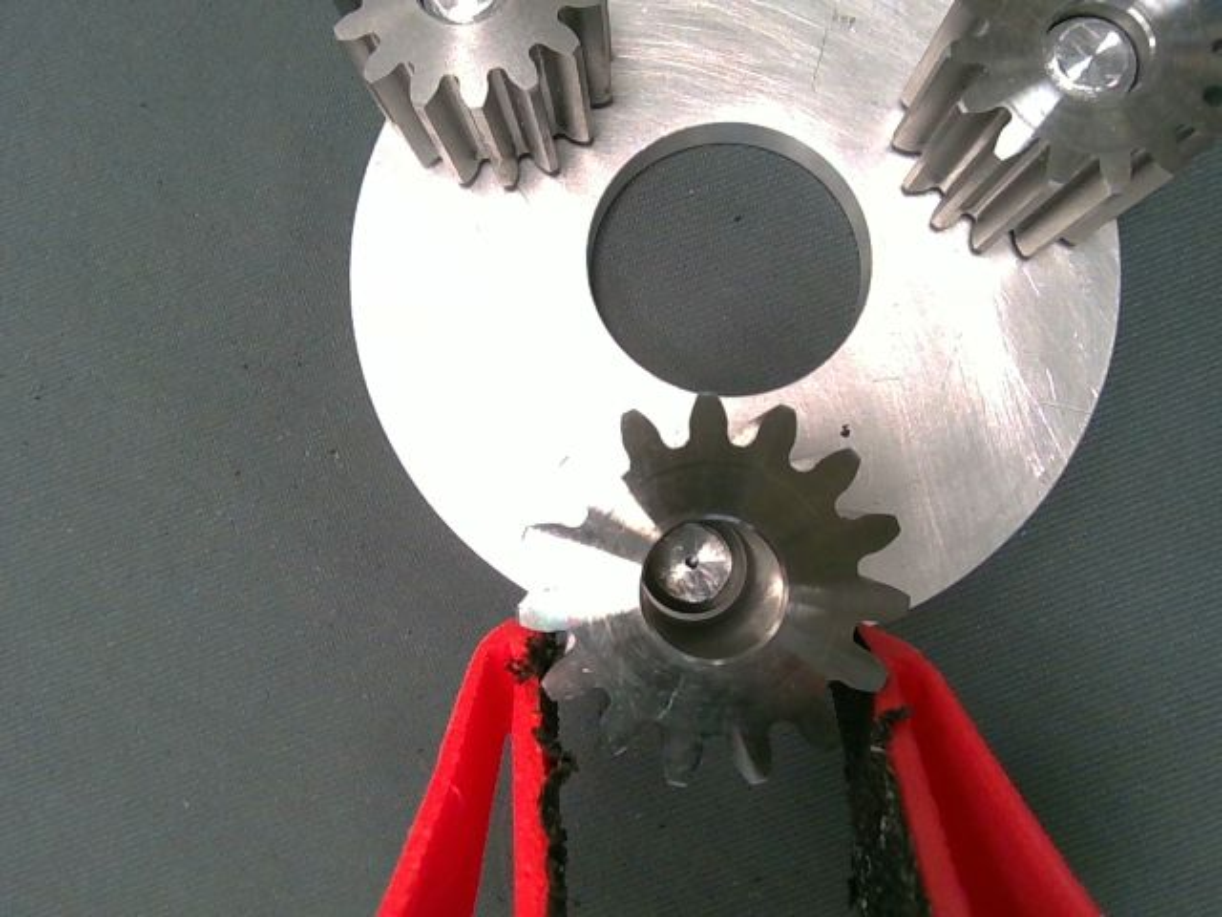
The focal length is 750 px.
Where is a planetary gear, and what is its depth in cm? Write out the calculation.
Pixel: (711, 602)
Edge pixels: (605, 730), (832, 455)
Size in the image = sqrt((832 - 605)^2 + (730 - 455)^2) = 357 px
Real size: about 4.0 cm
Depth = focal length * real size / size in the image = 750 * 4.0 / 357 = 8.4 cm
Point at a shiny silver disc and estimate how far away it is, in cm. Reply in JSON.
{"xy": [961, 386], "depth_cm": 12.5}
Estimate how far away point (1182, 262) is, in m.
0.133
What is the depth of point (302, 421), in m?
0.135
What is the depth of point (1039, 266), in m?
0.126
